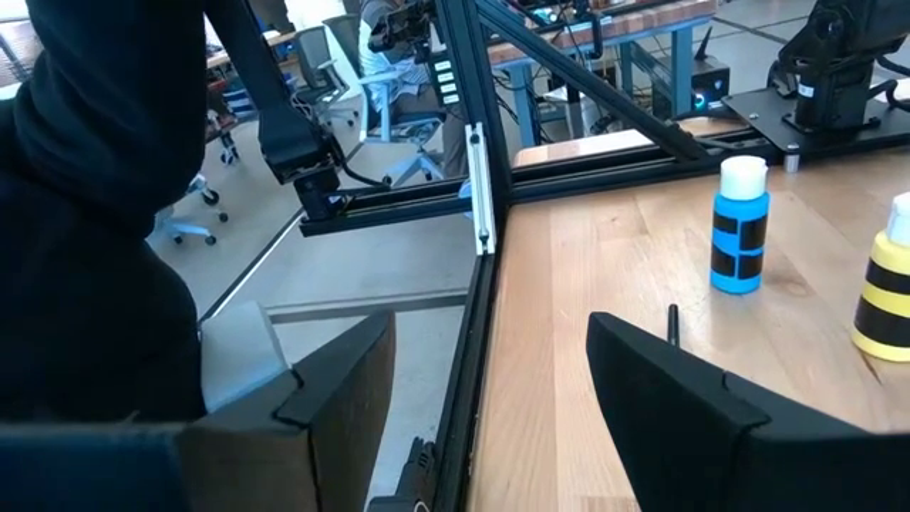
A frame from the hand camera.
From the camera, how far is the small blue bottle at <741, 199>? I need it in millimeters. 313 millimeters
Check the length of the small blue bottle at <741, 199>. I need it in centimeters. 10.2 centimeters
